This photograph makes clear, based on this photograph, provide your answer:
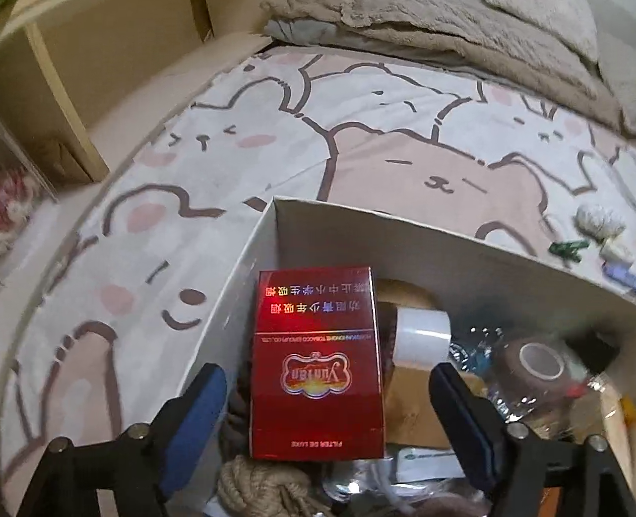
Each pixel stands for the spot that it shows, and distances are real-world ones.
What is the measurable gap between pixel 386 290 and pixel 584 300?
0.131 meters

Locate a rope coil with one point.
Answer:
[273,510]

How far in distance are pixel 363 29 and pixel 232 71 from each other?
1.019 ft

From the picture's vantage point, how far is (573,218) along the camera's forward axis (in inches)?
12.19

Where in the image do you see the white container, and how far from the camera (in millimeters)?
[459, 248], 147 millimeters

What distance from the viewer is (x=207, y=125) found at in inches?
15.80

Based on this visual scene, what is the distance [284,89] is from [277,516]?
546 mm

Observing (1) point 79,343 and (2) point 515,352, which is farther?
(1) point 79,343

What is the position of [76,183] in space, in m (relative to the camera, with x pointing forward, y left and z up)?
(0.323, 0.331, 0.113)

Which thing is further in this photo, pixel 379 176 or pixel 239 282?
pixel 379 176

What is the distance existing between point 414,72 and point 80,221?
617 millimetres

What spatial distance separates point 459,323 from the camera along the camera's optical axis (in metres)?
0.191

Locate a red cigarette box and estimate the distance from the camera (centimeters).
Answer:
(317,369), 12.2 centimeters

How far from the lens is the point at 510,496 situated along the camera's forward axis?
0.136 ft

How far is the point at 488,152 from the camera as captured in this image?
1.260 ft

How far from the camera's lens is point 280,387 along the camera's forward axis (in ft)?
0.389

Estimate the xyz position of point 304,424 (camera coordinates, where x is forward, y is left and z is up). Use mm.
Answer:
(110, 6, -65)

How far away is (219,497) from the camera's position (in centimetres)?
13.1

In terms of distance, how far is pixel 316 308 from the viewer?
13.7cm
